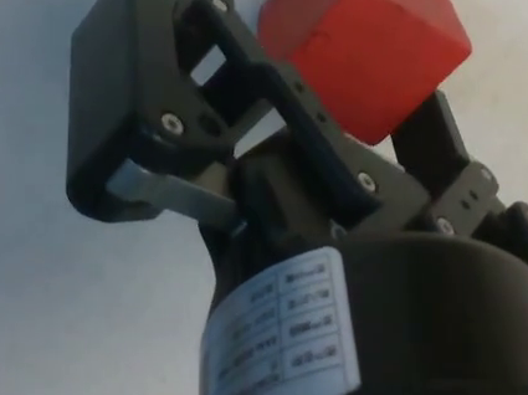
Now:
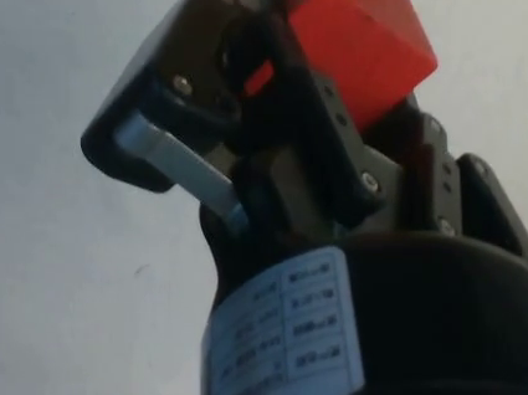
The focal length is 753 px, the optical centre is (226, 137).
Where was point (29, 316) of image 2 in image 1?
[45, 364]
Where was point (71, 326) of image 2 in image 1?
[106, 383]
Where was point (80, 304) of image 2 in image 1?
[123, 356]
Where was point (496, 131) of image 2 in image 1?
out of view
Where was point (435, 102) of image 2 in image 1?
out of view
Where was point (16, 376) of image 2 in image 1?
out of view
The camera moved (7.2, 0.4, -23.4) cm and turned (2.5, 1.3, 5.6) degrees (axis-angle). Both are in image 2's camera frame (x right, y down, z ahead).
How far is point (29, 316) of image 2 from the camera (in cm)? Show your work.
Same point in image 1: (45, 364)
Lens distortion: small
With the camera's turn undone = (45, 364) rotated by (-2.5, -1.3, -5.6) degrees = (49, 420)
Shift in y = 420 − 316 = 104 px
Pixels from centre = 420 − 137 = 283 px
Depth = (focal length × move down − pixels from centre × move ahead) / shift = (753 × 0.4 − 283 × (-23.4)) / 104 = (301.2 − (-6622.2)) / 104 = 6923.4 / 104 = 66.6 cm
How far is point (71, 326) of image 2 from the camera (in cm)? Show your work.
Same point in image 1: (106, 383)
Lens distortion: small
With the camera's turn undone = (106, 383) rotated by (-2.5, -1.3, -5.6) degrees = (113, 432)
Shift in y = 432 − 326 = 106 px
Pixels from centre = 432 − 137 = 295 px
Depth = (focal length × move down − pixels from centre × move ahead) / shift = (753 × 0.4 − 295 × (-23.4)) / 106 = (301.2 − (-6903)) / 106 = 7204.2 / 106 = 68.0 cm
